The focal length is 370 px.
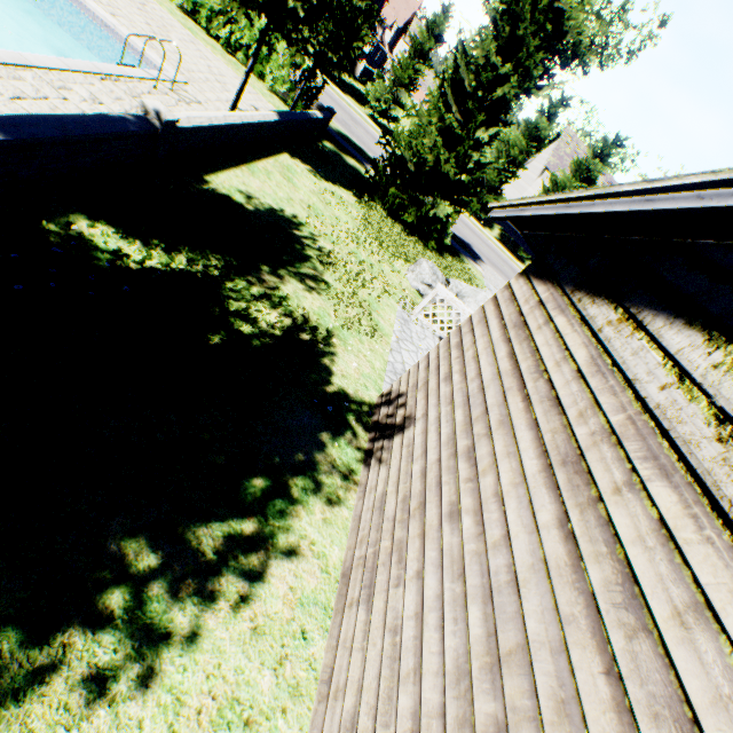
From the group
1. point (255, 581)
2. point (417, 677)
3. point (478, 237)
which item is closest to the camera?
point (417, 677)

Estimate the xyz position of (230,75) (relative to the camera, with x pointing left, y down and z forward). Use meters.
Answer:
(5.05, -10.84, 13.62)

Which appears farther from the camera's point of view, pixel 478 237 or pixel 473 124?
pixel 478 237

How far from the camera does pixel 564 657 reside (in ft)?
6.46

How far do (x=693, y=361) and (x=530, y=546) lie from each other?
161cm

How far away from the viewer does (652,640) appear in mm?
1724

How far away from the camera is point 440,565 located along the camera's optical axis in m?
3.08

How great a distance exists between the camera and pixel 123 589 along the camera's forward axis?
9.78 feet

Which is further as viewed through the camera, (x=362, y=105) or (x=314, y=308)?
(x=362, y=105)

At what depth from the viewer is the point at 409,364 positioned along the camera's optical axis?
27.8ft

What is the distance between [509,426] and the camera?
3.41 metres

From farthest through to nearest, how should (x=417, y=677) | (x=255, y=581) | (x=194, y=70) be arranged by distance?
(x=194, y=70) > (x=255, y=581) > (x=417, y=677)

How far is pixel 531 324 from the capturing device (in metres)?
4.10

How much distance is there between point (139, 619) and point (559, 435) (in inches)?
144

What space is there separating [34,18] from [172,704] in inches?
624

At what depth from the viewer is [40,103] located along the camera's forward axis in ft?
19.6

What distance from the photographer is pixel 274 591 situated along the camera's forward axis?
12.1 feet

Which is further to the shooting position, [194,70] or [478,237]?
[478,237]

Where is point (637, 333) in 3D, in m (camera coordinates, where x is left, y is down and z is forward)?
(-2.11, -0.25, 2.85)

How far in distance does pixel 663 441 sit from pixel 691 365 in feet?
1.83

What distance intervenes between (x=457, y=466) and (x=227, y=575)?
2464mm

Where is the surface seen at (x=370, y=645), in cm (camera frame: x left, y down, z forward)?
(-3, 242, 318)

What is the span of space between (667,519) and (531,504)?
2.82 feet
